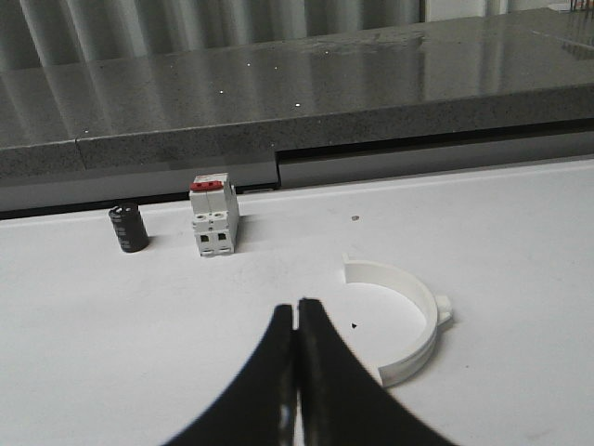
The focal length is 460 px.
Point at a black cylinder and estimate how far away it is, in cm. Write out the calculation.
Pixel: (124, 216)
Endpoints: (121, 205), (137, 250)
Span in the image = √((137 − 121)² + (250 − 205)²) = 48 px
Physical span ≈ 5.2 cm
Distance from the camera = focal length × physical span / span in the image = 460 × 5.2 / 48 = 49.8 cm
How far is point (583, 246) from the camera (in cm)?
41.8
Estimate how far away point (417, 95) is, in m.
0.54
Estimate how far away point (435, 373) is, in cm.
31.4
